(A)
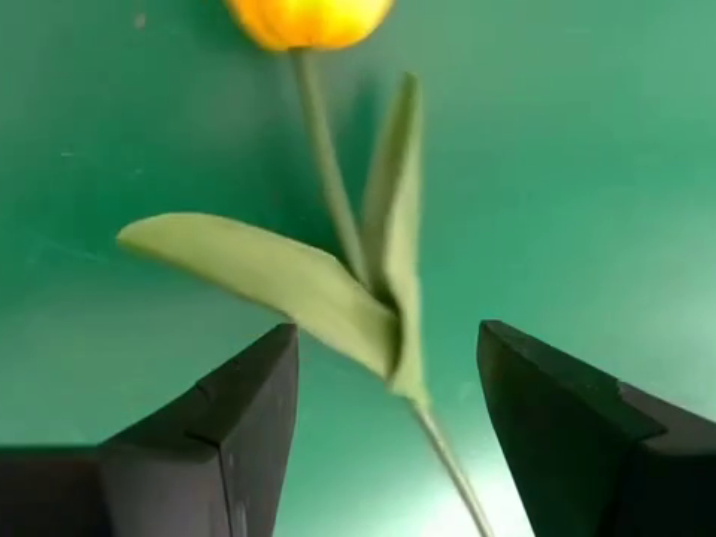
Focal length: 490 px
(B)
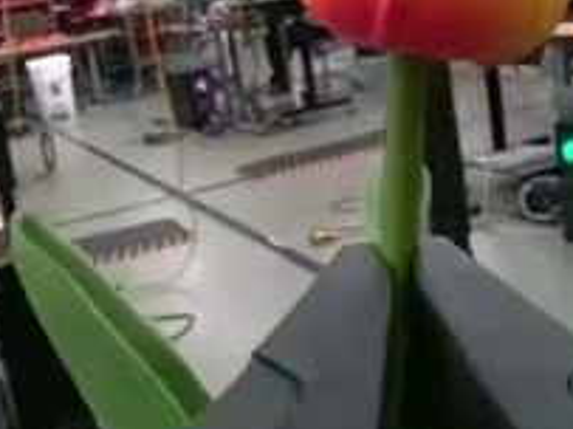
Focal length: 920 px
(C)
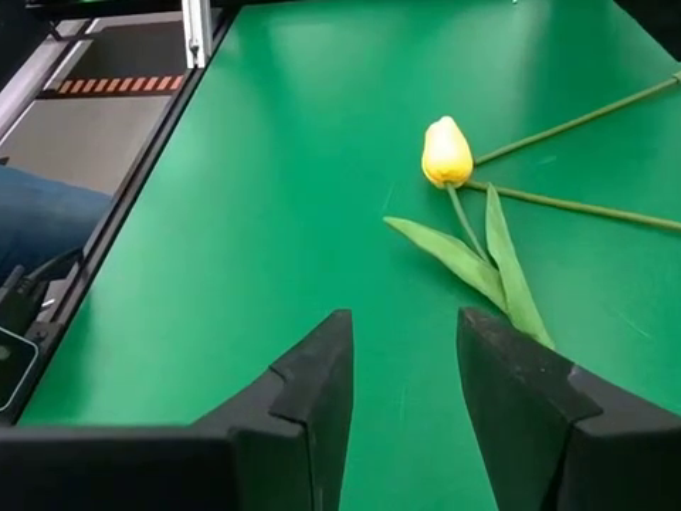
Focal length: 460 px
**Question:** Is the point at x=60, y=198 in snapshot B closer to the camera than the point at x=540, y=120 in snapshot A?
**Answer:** no

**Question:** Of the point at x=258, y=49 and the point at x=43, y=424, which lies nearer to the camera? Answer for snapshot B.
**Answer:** point at x=43, y=424

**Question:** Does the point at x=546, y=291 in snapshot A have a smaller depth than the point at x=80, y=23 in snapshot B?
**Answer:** yes

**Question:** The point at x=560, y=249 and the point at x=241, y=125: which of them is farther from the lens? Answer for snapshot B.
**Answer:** point at x=241, y=125

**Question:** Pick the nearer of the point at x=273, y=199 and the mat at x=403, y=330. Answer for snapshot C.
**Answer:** mat at x=403, y=330

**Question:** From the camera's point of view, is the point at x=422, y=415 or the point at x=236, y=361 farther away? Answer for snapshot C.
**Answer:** point at x=236, y=361

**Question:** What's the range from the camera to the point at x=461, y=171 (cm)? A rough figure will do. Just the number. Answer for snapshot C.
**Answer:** 28

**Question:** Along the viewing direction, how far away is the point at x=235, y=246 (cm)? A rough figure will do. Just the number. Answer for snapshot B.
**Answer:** 394

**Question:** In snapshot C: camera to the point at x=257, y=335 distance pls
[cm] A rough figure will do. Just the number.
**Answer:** 28

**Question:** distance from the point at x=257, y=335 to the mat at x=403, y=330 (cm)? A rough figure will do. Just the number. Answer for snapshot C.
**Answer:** 9

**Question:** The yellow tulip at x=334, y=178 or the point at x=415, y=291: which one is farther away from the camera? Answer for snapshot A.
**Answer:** point at x=415, y=291

